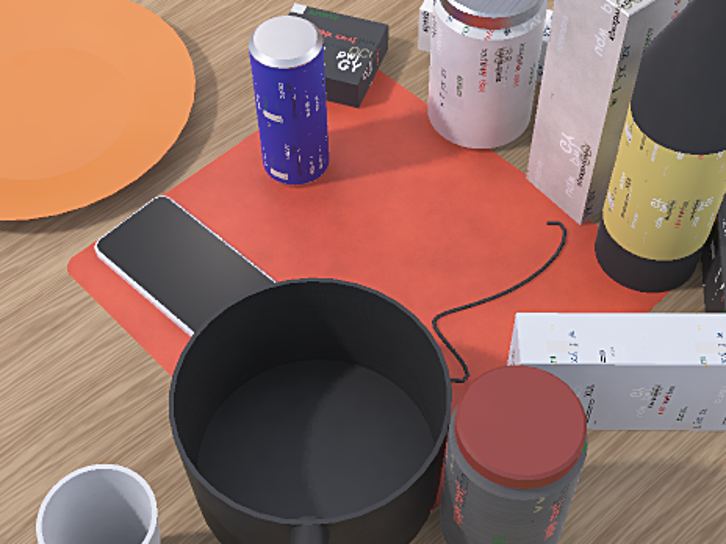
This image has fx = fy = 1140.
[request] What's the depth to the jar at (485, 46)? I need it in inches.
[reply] Looks like 32.6 in.
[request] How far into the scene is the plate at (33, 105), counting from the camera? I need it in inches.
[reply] 37.5 in from the camera.
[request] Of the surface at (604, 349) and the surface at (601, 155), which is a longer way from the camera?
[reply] The more distant is the surface at (601, 155).
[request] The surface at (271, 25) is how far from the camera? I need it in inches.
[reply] 32.1 in, roughly.
